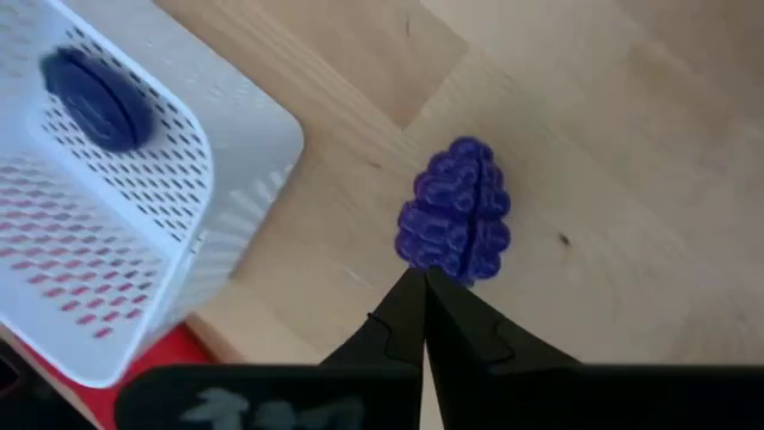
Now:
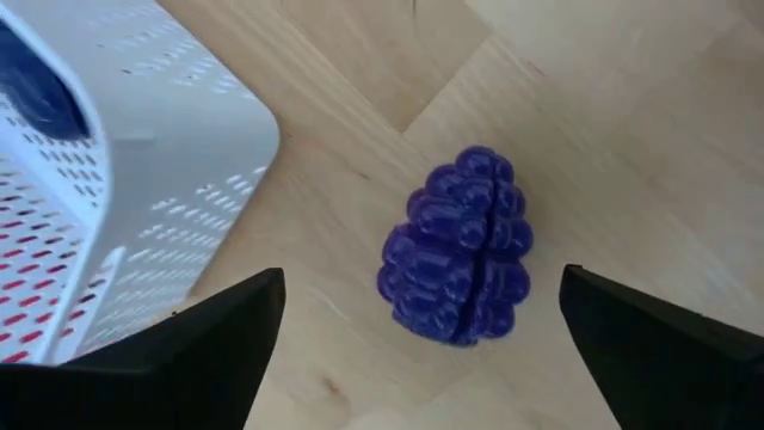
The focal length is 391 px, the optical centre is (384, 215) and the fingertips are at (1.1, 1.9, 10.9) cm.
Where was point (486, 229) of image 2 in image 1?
[475, 197]
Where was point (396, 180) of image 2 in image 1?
[402, 167]
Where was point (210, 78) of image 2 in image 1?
[252, 96]
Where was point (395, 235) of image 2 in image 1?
[407, 208]
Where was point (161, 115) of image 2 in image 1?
[234, 128]
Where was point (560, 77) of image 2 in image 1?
[525, 80]
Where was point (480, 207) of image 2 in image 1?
[469, 181]
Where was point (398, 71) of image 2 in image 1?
[397, 80]
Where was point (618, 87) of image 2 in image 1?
[568, 86]
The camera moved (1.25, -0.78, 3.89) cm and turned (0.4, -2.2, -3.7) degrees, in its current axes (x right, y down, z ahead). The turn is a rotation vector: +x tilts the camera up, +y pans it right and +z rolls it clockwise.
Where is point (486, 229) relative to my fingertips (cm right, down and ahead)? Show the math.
In image 1: (475, 197)
Lens distortion: small
With the camera's turn undone = (475, 197) rotated by (-0.4, 2.2, 3.7) degrees = (492, 206)
Shift in y = 206 − 229 = -23 px
Pixels from centre = 206 − 215 = -9 px
Depth = (focal length × move down − pixels from centre × move ahead) ÷ shift = (391 × (-0.78) − (-9) × 3.89) ÷ (-23) = (-304.98 − (-35.01)) ÷ (-23) = -269.97 ÷ (-23) = 11.7 cm
Right of the camera = (x − centre x) × depth ÷ focal length = (486 − 384) × 11.7 ÷ 391 = 3.1 cm
Down from the camera = (y − centre y) × depth ÷ focal length = (229 − 215) × 11.7 ÷ 391 = 0.4 cm
Offset = (right, down, depth) − fingertips = (3.1, 0.4, 11.7) − (1.1, 1.9, 10.9) = (2.0, -1.5, 0.8) cm
Is that point where the fingertips would close? maybe
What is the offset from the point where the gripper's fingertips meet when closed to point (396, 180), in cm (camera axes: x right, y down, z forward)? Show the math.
In image 1: (402, 167)
Lens distortion: small
With the camera's turn undone = (402, 167) rotated by (-0.4, 2.2, 3.7) degrees = (420, 171)
Shift in x = 420 − 396 = 24 px
Pixels from centre = 420 − 384 = 36 px
Depth = (focal length × move right − pixels from centre × move ahead) ÷ shift = (391 × 1.25 − 36 × 3.89) ÷ 24 = (488.75 − 140.04) ÷ 24 = 348.71 ÷ 24 = 14.5 cm
Right of the camera = (x − centre x) × depth ÷ focal length = (396 − 384) × 14.5 ÷ 391 = 0.4 cm
Down from the camera = (y − centre y) × depth ÷ focal length = (180 − 215) × 14.5 ÷ 391 = -1.3 cm
Offset = (right, down, depth) − fingertips = (0.4, -1.3, 14.5) − (1.1, 1.9, 10.9) = (-0.7, -3.2, 3.6) cm
Is that point where the fingertips would close? no
